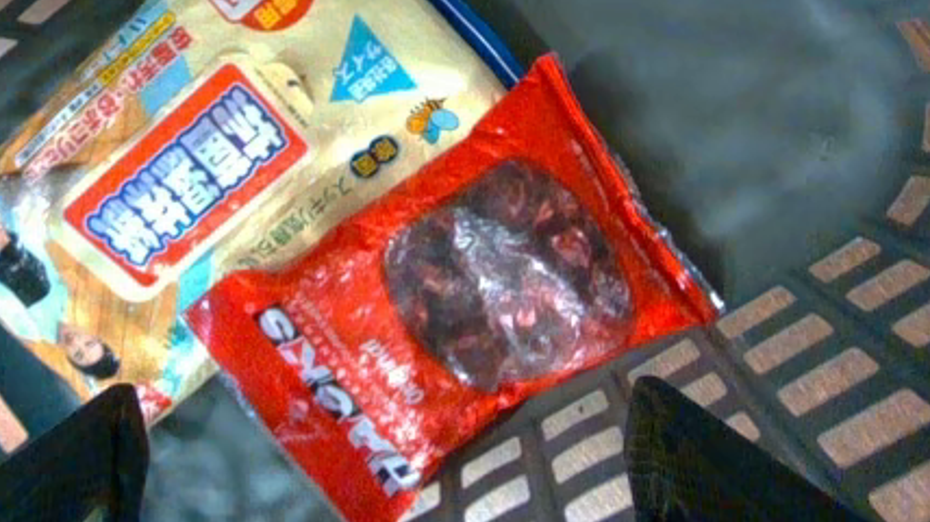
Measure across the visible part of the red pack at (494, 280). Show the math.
Actual size ≈ 15.5 cm
Edge pixels: (274, 434), (629, 187)
Size in pixels = √((629 - 274)² + (434 - 187)²) = 432 px
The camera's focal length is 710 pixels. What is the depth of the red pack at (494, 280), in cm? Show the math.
Distance from the camera = focal length × actual size / size in pixels = 710 × 15.5 / 432 = 25.5 cm
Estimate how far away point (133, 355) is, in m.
0.265
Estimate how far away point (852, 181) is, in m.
0.249
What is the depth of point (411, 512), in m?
0.264
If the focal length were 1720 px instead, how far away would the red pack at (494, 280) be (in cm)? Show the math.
Distance from the camera = focal length × actual size / size in pixels = 1720 × 15.5 / 432 = 61.7 cm
